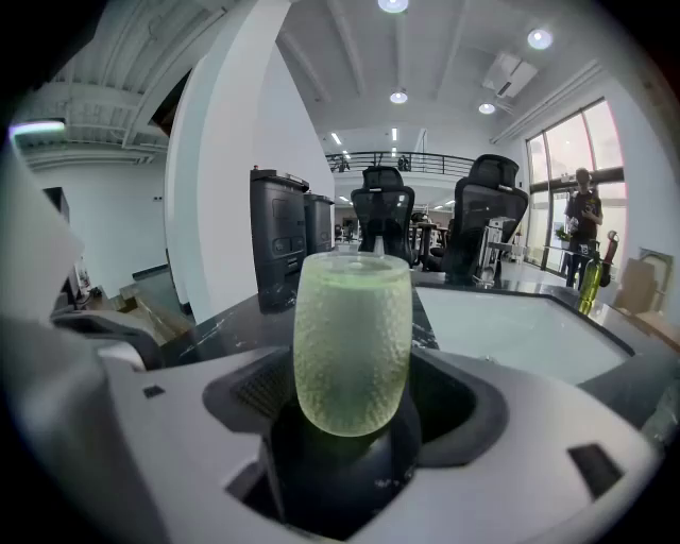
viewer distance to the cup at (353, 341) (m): 0.066
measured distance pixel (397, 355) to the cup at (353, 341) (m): 0.025
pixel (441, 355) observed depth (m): 0.066
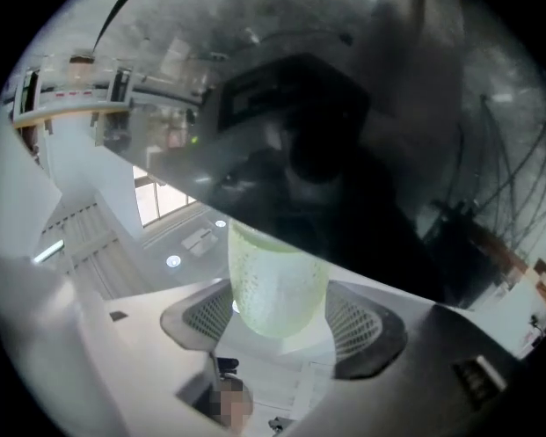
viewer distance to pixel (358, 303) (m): 0.062
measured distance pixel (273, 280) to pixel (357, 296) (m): 0.054
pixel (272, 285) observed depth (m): 0.078
